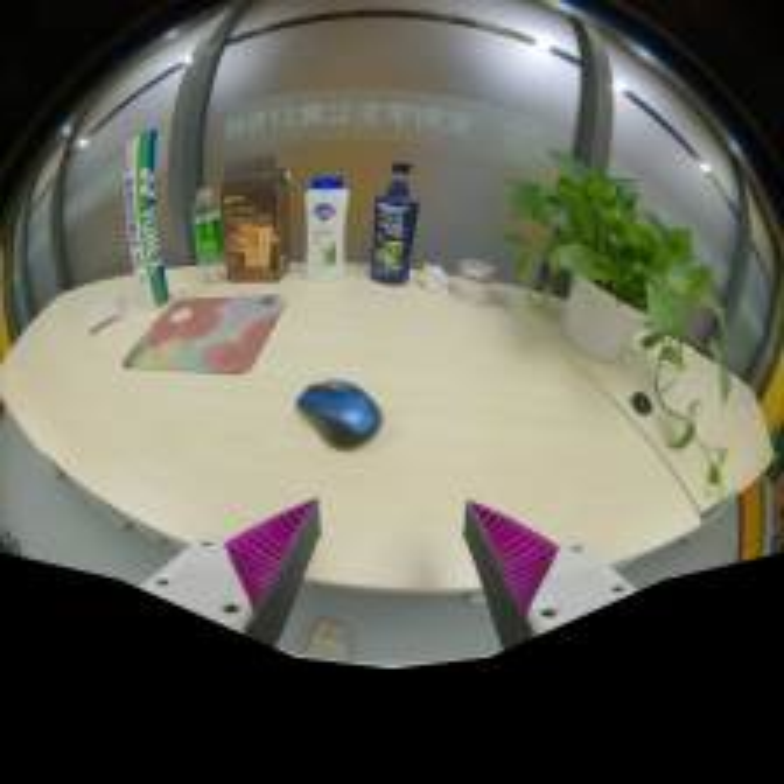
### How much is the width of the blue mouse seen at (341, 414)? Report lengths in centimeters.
5.4

